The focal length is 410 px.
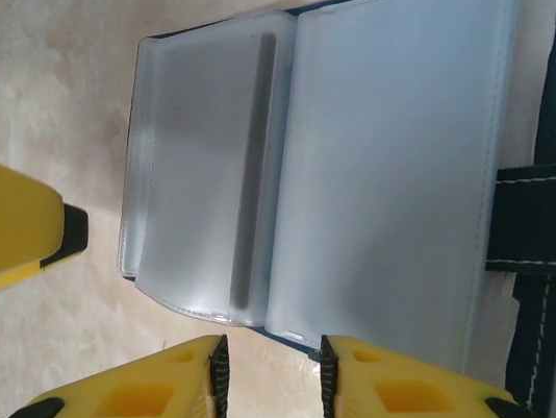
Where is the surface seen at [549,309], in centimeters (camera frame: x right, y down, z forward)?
(5.7, 2.1, 8.6)

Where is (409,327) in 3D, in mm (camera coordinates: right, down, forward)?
(30, 27, 94)

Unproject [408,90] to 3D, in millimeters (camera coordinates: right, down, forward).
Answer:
(31, -28, 96)

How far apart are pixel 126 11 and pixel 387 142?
15.4cm

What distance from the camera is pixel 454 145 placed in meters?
0.088

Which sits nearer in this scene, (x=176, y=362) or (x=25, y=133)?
(x=176, y=362)

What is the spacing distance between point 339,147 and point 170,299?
0.276ft

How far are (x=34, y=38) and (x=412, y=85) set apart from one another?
255mm

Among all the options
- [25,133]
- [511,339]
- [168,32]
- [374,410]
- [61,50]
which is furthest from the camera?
[25,133]

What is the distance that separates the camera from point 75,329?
0.212 meters

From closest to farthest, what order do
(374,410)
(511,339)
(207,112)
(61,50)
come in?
(374,410) → (511,339) → (207,112) → (61,50)

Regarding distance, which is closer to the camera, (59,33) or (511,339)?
(511,339)

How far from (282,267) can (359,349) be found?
41 millimetres

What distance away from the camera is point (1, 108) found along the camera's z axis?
0.930 ft

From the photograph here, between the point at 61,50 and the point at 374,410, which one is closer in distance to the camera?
the point at 374,410

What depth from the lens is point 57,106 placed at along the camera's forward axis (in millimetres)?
230

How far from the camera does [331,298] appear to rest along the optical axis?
10.9 cm

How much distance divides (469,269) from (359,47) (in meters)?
0.061

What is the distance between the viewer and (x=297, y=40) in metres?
0.119

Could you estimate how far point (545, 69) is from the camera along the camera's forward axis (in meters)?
0.086

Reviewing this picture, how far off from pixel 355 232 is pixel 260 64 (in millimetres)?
61

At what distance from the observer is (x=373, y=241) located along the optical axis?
0.101 m

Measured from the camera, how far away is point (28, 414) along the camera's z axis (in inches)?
2.39
